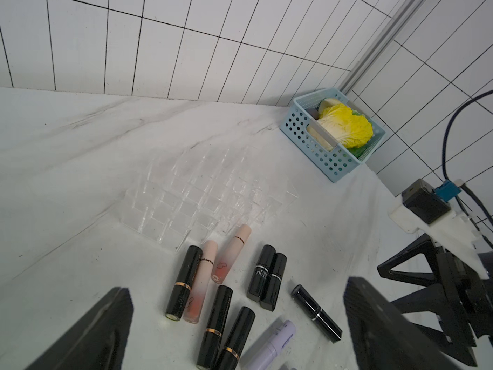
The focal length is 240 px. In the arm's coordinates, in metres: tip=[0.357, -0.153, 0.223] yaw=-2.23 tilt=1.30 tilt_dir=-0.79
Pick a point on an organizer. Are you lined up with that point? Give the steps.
Organizer: at (202, 192)
Where the gripper would land if lowered straight down: (138, 368)
Gap right in the picture: about 0.050 m
Gap up in the picture: about 0.210 m
Picture right, in the arm's axes = (cos(yaw), sin(yaw)) = (cos(-2.23), sin(-2.23)) = (-0.612, -0.790)
Picture up, in the arm's axes = (-sin(yaw), cos(yaw)) = (0.790, -0.612)
Move = gap right * picture right + gap up * picture up = 0.050 * (-0.612, -0.790) + 0.210 * (0.790, -0.612) = (0.135, -0.168) m
Goal = tip + move = (0.357, -0.153) + (0.135, -0.168) = (0.492, -0.321) m
Length of the move = sqrt(0.135^2 + (-0.168)^2) = 0.216 m
Lined up (within 0.02 m)? 0.216 >= 0.02, so no
